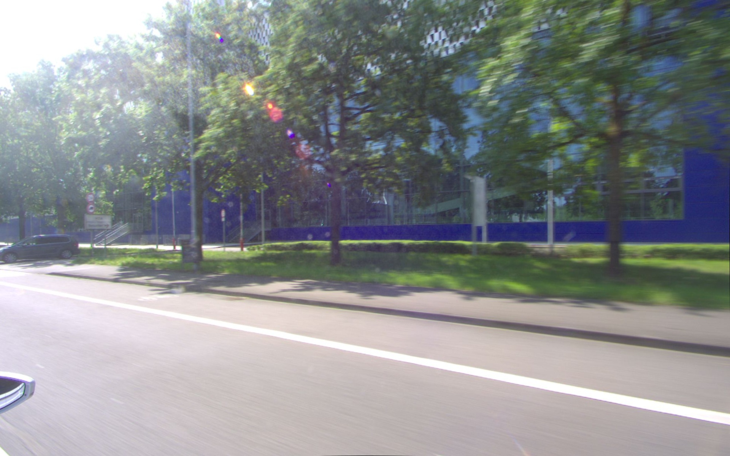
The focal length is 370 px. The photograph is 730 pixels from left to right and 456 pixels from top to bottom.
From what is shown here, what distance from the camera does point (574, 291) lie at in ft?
26.5

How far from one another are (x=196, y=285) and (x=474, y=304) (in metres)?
8.14

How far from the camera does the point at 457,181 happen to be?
49861mm

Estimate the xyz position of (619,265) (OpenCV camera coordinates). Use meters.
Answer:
(7.18, 0.82, 10.56)

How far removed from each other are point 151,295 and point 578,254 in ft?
57.1

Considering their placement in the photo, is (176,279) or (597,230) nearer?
(176,279)

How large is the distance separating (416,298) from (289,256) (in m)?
14.9

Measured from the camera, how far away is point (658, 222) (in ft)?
87.7

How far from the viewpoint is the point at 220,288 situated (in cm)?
1045

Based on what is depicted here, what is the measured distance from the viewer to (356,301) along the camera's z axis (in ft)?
26.8

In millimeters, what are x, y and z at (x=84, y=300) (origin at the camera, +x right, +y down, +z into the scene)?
(-6892, 1555, 9177)

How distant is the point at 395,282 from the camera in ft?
33.5

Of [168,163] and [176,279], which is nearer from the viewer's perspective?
[176,279]

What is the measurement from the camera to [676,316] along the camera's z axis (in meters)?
6.29

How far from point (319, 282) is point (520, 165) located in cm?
971

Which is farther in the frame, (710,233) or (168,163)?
(710,233)

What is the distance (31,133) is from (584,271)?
3909 cm

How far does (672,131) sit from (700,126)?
99cm

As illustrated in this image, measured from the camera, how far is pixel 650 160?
13.3 metres

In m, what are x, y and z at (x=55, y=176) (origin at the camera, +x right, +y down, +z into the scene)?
(-25.36, -4.59, 30.55)

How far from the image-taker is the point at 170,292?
10667 millimetres

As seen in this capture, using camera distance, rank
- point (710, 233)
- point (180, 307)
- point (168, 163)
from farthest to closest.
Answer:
1. point (710, 233)
2. point (168, 163)
3. point (180, 307)

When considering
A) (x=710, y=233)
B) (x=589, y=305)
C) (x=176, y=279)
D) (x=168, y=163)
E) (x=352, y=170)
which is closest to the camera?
(x=589, y=305)
